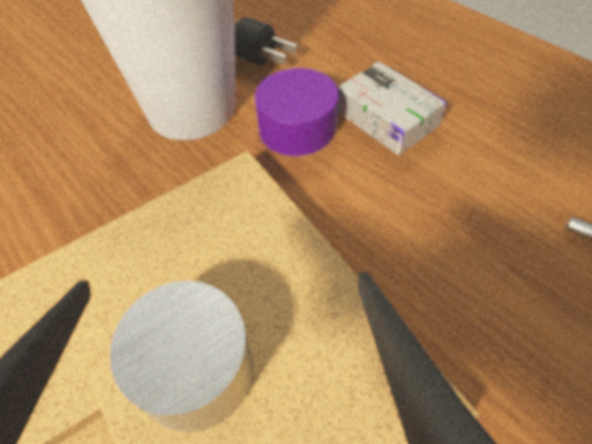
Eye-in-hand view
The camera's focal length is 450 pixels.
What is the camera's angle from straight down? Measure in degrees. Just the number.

34

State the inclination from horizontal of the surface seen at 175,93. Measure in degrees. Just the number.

83

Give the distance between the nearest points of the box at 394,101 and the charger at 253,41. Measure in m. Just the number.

0.047

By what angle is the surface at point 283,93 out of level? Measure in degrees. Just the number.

0

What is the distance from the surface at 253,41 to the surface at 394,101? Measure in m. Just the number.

0.102

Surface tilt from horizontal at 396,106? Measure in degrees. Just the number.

0

